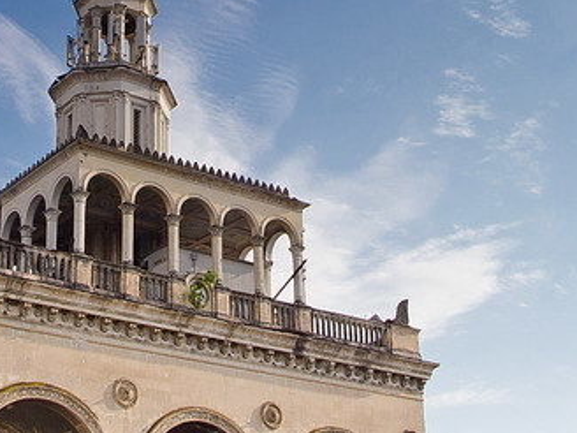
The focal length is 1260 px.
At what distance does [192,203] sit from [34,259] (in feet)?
22.1

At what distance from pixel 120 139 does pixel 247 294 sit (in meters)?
5.73

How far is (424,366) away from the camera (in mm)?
33692

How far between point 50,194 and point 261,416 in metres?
7.59

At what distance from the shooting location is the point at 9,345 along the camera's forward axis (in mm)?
26152

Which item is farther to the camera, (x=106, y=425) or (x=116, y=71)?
(x=116, y=71)

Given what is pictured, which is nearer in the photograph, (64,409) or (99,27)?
(64,409)

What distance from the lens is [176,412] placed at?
2830 cm

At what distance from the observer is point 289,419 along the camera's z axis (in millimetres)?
30576

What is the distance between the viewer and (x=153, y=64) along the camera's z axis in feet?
114

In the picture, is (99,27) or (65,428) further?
(99,27)

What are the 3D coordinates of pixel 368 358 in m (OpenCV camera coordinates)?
(2.07, 3.67, 32.56)

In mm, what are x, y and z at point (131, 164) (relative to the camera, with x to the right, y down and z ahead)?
(-3915, -1276, 31439)

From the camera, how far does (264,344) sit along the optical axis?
30.4 meters

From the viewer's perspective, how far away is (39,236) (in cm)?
3307

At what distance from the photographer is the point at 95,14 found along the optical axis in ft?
114

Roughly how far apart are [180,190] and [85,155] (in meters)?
2.84

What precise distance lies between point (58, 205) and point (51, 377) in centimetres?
601

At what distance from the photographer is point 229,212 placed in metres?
33.4

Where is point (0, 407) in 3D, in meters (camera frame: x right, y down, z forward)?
(-5.91, 3.91, 25.57)

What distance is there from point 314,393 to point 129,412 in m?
5.61
